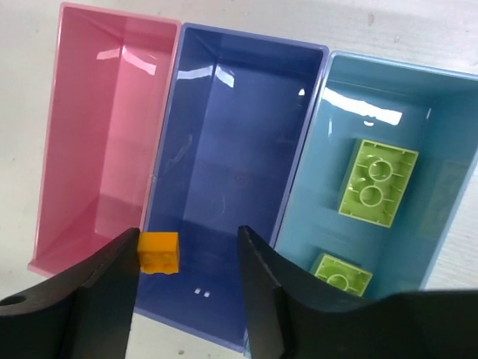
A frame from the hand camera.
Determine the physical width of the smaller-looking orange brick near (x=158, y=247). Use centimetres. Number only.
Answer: 1.6
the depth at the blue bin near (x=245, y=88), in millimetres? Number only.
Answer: 238
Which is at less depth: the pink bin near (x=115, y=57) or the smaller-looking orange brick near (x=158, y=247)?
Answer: smaller-looking orange brick
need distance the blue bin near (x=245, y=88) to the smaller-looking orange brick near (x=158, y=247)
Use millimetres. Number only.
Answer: 147
